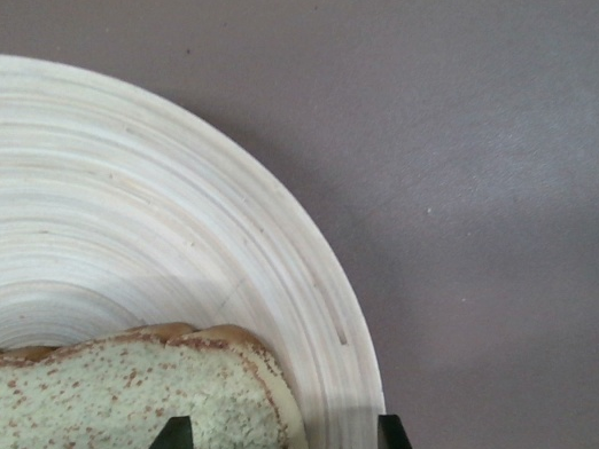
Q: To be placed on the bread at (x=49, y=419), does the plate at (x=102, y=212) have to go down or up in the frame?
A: Down
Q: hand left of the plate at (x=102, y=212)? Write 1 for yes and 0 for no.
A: 0
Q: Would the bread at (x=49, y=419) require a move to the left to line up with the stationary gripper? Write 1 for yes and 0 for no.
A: 0
